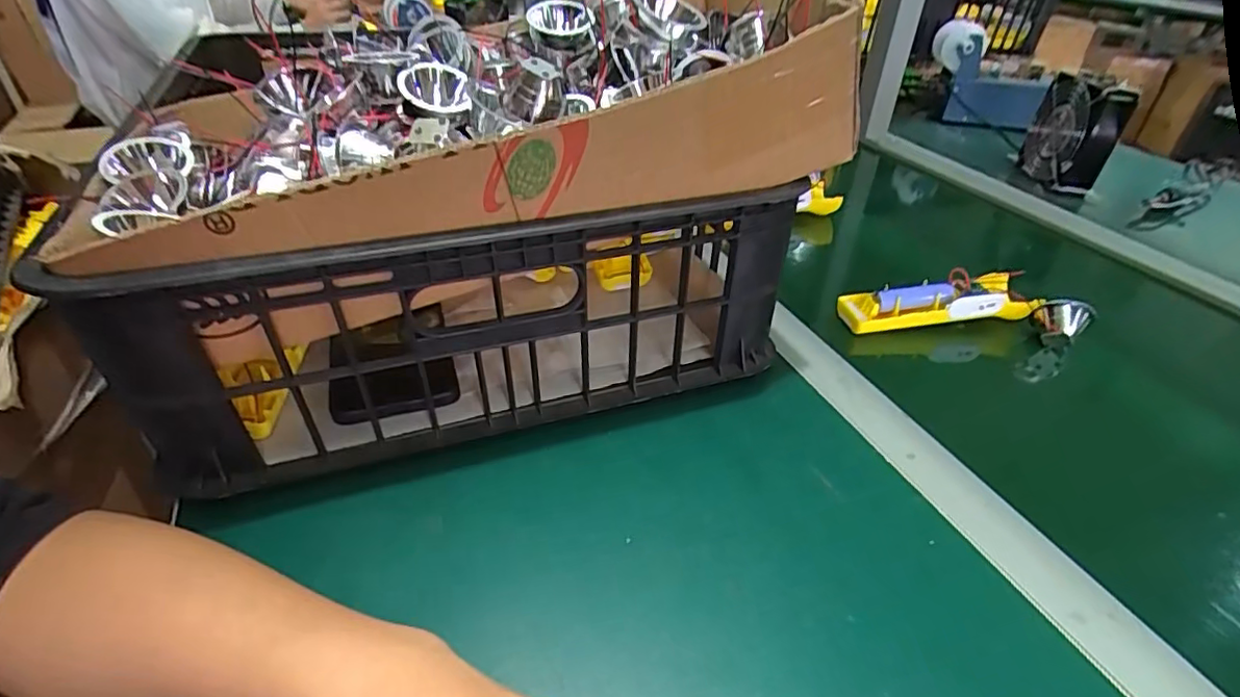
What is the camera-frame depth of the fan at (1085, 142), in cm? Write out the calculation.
Edge pixels: (1105, 78), (1045, 190)
Real span across the line of sight ≈ 15.8 cm
Span in pixels = √((1105 − 1045)² + (190 − 78)²) = 127 px
Focal length ≈ 610 px
Depth = focal length × real span ÷ span in pixels = 610 × 15.8 ÷ 127 = 75.9 cm
